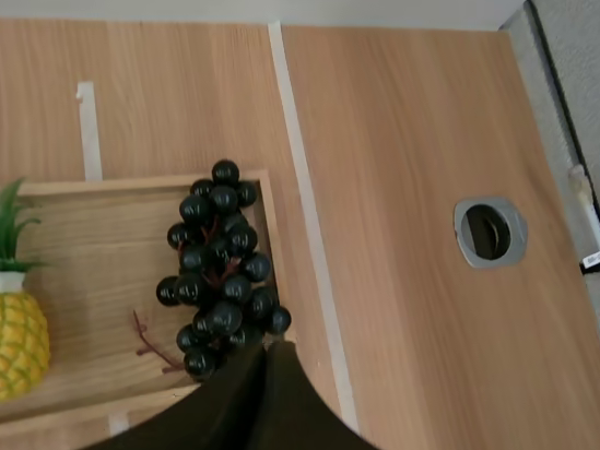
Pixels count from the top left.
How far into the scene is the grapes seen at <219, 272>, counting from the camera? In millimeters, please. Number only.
284

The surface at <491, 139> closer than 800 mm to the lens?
Yes.

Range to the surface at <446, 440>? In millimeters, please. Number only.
338

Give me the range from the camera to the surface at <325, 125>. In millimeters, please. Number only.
387

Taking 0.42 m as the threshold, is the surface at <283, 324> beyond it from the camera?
No.

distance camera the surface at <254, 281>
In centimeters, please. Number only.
28.3

